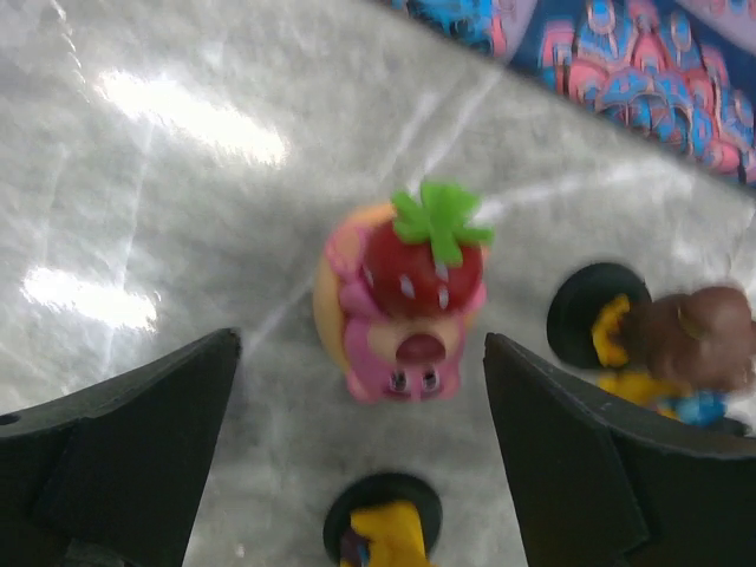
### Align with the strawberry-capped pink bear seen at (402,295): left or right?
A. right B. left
A.

